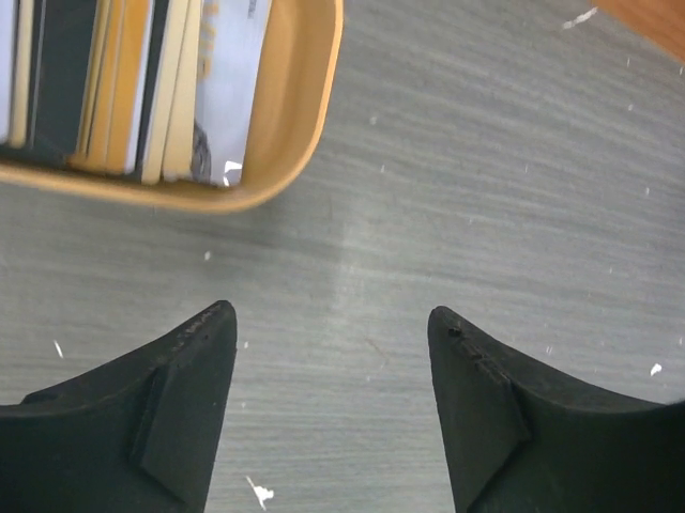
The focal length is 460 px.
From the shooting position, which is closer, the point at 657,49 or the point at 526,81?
the point at 526,81

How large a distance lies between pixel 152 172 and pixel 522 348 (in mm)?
223

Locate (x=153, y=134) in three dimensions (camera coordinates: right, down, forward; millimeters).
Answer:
(-64, -42, 157)

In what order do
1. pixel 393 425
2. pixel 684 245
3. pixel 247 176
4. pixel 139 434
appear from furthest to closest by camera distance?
pixel 684 245, pixel 393 425, pixel 247 176, pixel 139 434

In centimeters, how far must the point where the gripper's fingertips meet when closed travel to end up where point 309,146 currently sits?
5.7

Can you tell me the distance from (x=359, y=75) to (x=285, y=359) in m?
0.13

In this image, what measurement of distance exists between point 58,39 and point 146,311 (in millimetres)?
104

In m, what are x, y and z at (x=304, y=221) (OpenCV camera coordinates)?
(-0.017, -0.016, 0.208)

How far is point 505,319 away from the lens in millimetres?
263

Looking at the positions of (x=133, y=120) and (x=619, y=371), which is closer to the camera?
(x=133, y=120)

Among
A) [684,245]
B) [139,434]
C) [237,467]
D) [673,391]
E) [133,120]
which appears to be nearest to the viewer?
[139,434]

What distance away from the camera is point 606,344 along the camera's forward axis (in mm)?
299

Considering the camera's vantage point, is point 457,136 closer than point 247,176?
No

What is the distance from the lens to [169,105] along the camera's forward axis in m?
0.16

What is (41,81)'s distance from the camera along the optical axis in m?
0.14

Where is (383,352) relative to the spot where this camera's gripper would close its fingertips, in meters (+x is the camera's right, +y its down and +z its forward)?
(0.025, 0.031, 0.089)

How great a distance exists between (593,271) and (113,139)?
0.873 ft

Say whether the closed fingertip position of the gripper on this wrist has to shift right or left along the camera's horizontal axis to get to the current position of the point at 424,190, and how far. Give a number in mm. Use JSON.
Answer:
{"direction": "right", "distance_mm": 44}

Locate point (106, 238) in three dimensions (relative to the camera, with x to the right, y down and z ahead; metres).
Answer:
(-0.093, -0.007, 0.180)

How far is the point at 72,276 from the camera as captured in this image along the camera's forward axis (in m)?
0.18

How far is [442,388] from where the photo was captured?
12.5 cm

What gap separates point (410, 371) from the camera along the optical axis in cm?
24.8

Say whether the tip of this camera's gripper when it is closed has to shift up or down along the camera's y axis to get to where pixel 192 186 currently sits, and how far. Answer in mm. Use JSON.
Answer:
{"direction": "up", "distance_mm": 45}

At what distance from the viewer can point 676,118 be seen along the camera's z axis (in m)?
0.28

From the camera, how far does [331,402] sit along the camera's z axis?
23.4 centimetres

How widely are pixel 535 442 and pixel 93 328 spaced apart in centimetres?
17.5

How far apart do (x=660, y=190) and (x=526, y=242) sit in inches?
4.14
